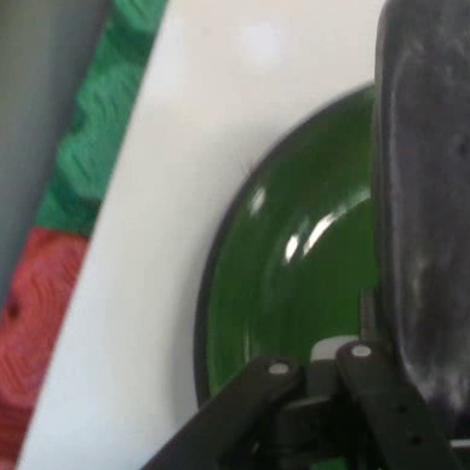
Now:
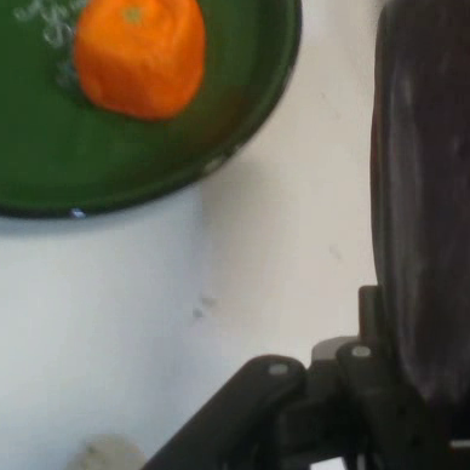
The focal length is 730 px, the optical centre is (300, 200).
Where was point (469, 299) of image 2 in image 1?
moved
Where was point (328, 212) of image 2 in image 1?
out of view
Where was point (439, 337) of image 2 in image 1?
moved
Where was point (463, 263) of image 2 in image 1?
moved
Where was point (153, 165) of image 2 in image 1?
out of view
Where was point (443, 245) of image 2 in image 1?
moved
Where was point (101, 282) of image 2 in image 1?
out of view
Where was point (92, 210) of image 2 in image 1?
out of view
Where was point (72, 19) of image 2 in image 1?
out of view
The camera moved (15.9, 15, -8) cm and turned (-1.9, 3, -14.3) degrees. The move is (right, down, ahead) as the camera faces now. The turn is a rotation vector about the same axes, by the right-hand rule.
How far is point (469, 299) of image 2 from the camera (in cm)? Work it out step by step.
Match in image 1: it moved, so can't triangulate
Estimated depth ≈ 14.5 cm
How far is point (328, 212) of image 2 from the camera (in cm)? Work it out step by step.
Match in image 1: out of view, so can't triangulate
Estimated depth ≈ 35.7 cm
